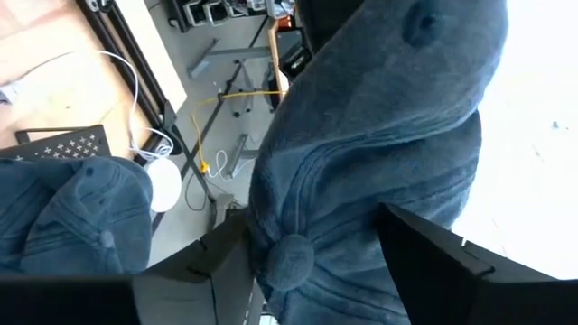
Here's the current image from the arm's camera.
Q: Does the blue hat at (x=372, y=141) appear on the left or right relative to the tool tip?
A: right
